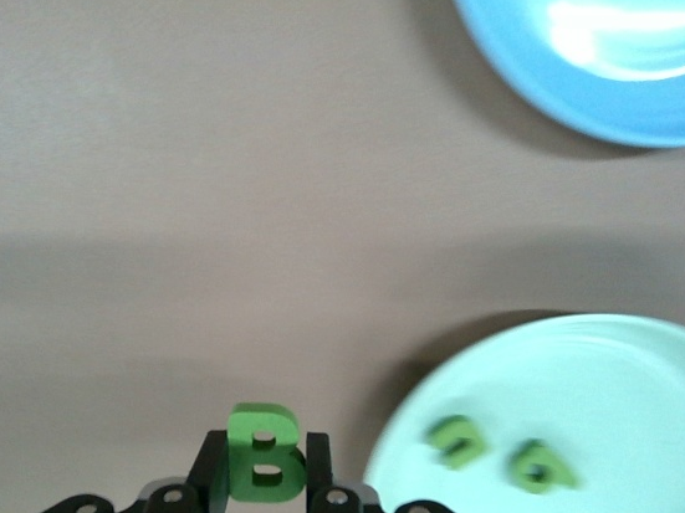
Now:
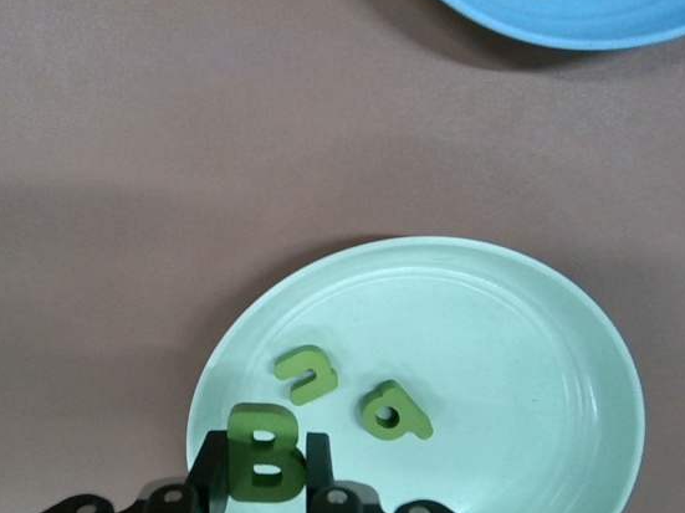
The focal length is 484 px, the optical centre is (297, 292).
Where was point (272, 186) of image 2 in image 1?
[424, 277]
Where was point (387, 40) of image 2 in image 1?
[525, 144]
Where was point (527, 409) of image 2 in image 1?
[669, 456]
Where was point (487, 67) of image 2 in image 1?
[617, 159]
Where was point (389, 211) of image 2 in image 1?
[530, 290]
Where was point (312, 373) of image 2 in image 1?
[462, 439]
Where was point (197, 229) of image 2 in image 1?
[356, 319]
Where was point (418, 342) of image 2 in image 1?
[562, 403]
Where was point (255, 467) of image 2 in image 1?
moved
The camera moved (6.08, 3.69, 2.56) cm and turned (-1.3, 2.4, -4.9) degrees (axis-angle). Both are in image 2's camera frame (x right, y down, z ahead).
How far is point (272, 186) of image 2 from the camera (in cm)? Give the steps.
Match in image 1: (424, 277)
Lens distortion: small
Without the rotation = (424, 277) rotated by (1.3, -2.4, 4.9) degrees = (404, 276)
Parallax in x = 404 - 272 = 132 px
Pixels from centre = 404 - 297 = 107 px
Depth = (focal length * move right - pixels from centre * move ahead) / parallax = (484 * 6.08 - 107 * 2.56) / 132 = (2942.72 - 273.92) / 132 = 2668.8 / 132 = 20.2 cm
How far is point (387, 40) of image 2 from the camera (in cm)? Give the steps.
Match in image 1: (525, 144)
Lens distortion: small
Without the rotation = (525, 144) rotated by (1.3, -2.4, 4.9) degrees = (514, 154)
Parallax in x = 514 - 387 = 127 px
Pixels from centre = 514 - 297 = 217 px
Depth = (focal length * move right - pixels from centre * move ahead) / parallax = (484 * 6.08 - 217 * 2.56) / 127 = (2942.72 - 555.52) / 127 = 2387.2 / 127 = 18.8 cm
